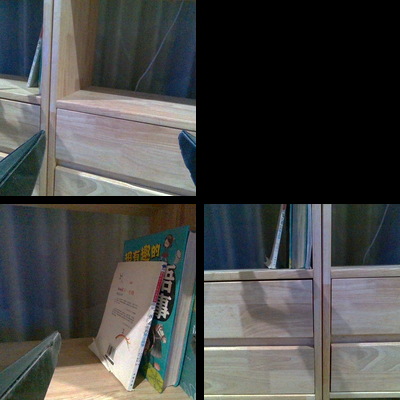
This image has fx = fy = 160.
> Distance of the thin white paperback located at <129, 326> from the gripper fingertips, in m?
0.185
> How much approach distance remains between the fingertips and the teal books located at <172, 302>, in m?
0.127
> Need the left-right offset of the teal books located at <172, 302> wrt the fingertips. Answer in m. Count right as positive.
0.080
